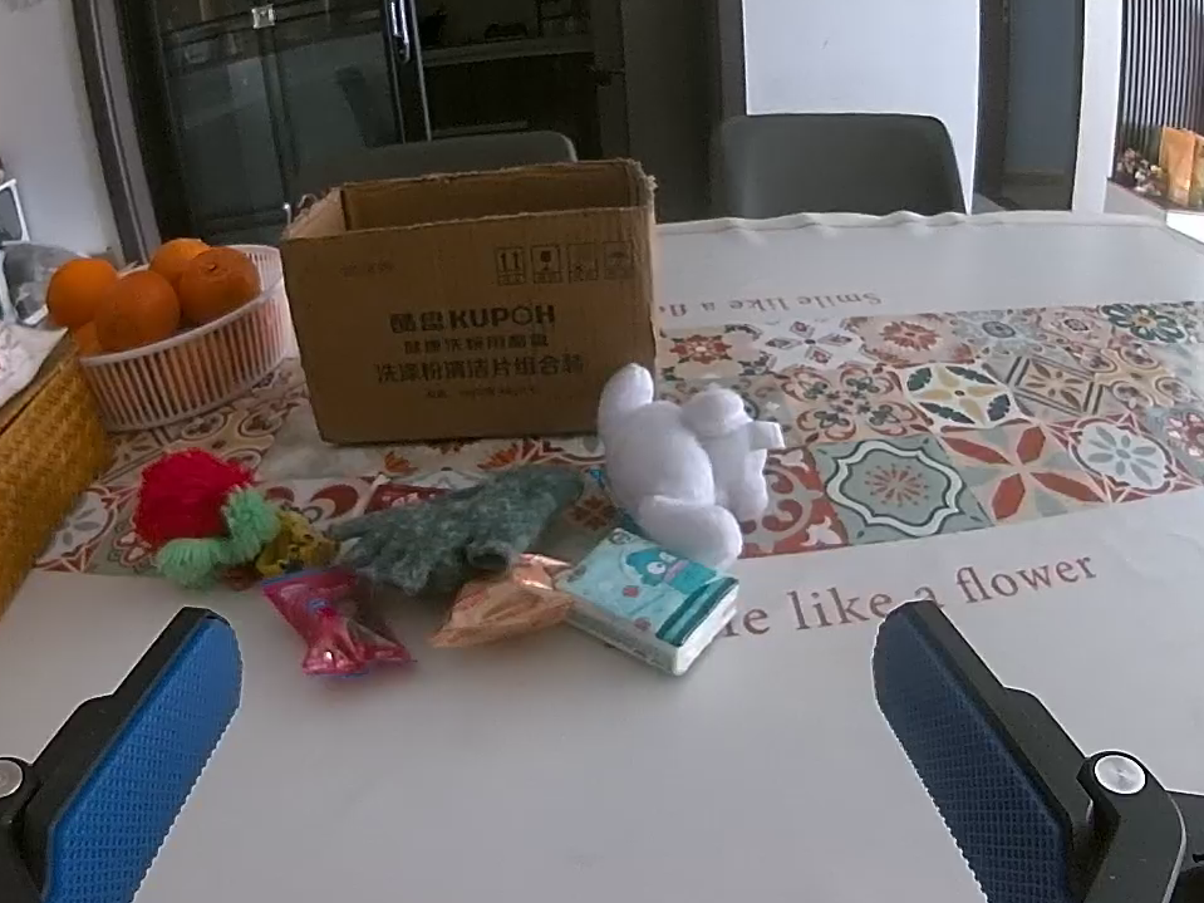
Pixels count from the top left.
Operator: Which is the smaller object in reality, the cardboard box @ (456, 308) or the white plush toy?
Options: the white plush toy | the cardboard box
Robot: the white plush toy
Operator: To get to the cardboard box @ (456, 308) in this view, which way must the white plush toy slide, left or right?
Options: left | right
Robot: left
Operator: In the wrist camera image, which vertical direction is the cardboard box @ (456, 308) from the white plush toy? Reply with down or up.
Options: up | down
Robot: up
